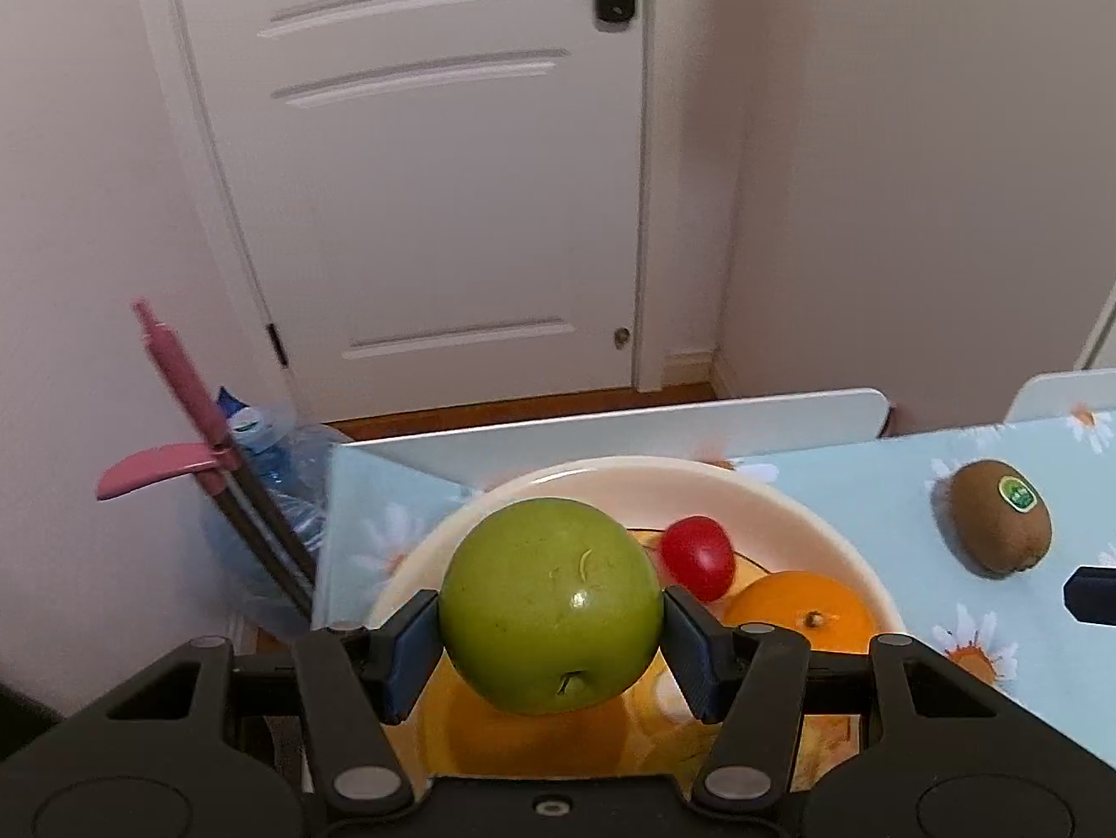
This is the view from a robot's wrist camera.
required jaw opening for the green apple at (x=550, y=596) (cm): 5
less depth (the big orange at (x=811, y=604) vs the red cherry tomato at (x=694, y=547)): big orange
more distant of the green apple at (x=550, y=596) / the kiwi: kiwi
